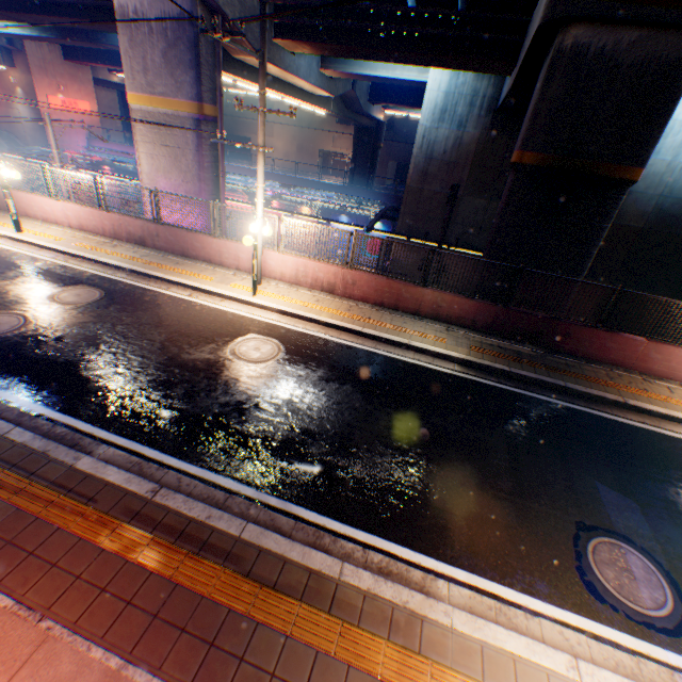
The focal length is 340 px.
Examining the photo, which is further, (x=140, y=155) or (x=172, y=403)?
(x=140, y=155)

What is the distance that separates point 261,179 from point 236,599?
9994 millimetres

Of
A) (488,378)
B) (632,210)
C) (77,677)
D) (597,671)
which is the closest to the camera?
(77,677)

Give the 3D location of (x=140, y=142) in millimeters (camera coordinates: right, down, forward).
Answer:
(-7828, -7745, 13289)

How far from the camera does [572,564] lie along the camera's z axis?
497 cm

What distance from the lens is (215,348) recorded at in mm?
8461

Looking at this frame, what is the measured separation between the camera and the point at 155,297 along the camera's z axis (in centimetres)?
1036

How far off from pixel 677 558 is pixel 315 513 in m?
5.63

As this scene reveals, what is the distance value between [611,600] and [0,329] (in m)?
12.6

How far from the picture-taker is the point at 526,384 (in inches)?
354

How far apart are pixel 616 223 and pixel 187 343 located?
69.2ft

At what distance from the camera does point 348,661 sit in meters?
3.53

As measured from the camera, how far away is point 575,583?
4742mm

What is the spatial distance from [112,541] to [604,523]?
7.34 m

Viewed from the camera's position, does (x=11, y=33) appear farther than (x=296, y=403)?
Yes

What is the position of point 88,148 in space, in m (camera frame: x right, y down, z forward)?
(-22.73, -17.34, 30.75)

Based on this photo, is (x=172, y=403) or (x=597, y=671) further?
(x=172, y=403)

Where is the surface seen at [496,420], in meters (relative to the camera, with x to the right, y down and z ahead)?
(3.44, 1.76, 7.57)

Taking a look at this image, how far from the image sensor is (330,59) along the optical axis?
18.2 metres

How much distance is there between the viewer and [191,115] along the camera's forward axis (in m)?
12.2

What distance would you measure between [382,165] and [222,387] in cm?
5013

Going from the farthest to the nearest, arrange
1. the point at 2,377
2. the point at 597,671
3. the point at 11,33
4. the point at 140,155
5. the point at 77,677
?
the point at 11,33 > the point at 140,155 > the point at 2,377 > the point at 597,671 > the point at 77,677

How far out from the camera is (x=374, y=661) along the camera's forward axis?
356 centimetres
